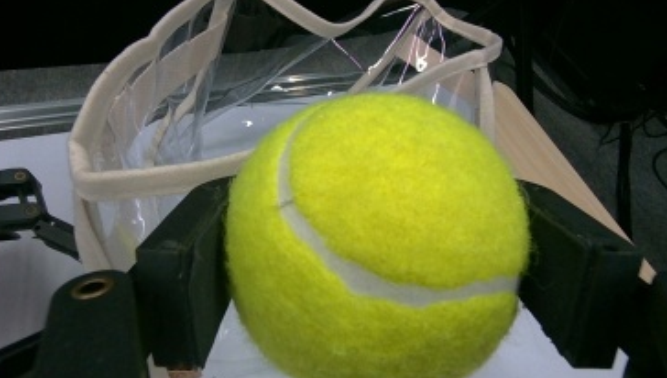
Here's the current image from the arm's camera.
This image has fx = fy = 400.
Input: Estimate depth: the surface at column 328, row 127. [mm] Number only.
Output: 80
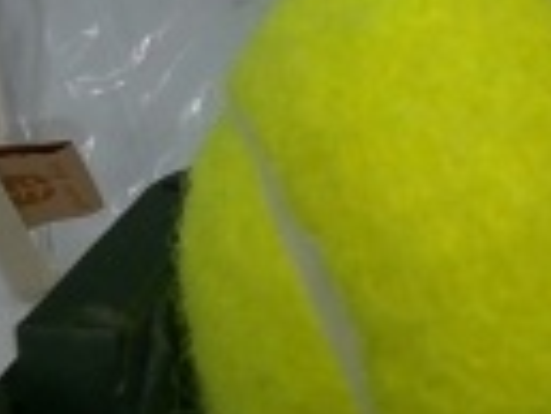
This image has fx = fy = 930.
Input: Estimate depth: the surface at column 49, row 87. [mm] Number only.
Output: 289
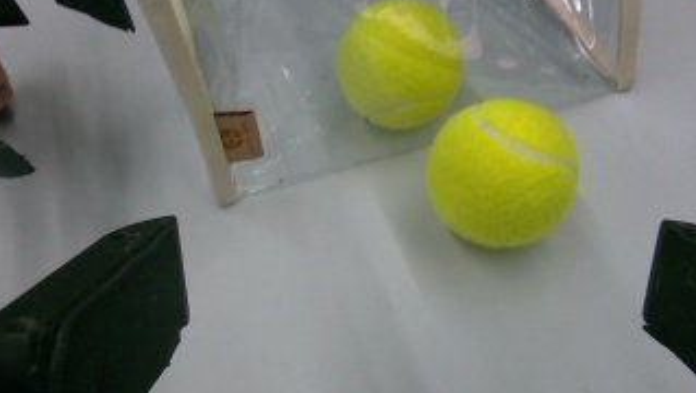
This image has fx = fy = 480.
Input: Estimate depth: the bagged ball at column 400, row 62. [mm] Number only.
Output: 222
